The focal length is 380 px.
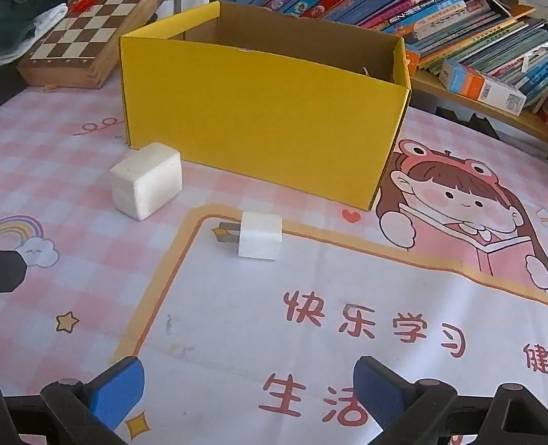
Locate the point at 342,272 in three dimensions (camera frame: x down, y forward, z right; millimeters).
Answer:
(36, 275, 50)

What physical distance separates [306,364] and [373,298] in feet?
0.24

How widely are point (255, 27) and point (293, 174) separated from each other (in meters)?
0.25

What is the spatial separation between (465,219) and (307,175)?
169mm

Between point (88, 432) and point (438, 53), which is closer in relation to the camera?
point (88, 432)

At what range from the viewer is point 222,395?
0.20 metres

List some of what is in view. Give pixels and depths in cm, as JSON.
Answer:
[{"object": "mat", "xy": [388, 330], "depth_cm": 24.2}]

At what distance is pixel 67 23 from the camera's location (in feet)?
1.55

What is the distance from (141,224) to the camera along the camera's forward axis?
28.4 centimetres

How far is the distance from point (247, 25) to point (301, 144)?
0.805ft

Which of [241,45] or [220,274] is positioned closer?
[220,274]

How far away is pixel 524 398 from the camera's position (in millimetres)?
71

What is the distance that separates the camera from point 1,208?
279mm

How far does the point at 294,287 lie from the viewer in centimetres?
25.9

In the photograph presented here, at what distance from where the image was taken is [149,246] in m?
0.27

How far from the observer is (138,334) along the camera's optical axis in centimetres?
21.5

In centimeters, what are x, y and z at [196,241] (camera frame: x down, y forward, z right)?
(1.4, 27.9, -5.7)

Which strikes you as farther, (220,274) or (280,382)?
(220,274)
